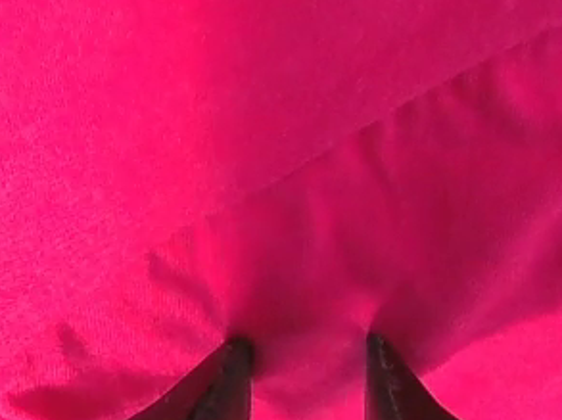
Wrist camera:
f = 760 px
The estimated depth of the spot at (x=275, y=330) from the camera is 5.5 in.
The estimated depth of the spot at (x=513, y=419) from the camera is 6.1 in.
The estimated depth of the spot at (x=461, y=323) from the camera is 5.4 in.
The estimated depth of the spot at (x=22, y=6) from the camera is 3.9 in.
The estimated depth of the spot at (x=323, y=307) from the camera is 5.4 in.
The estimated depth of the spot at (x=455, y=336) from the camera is 5.5 in.
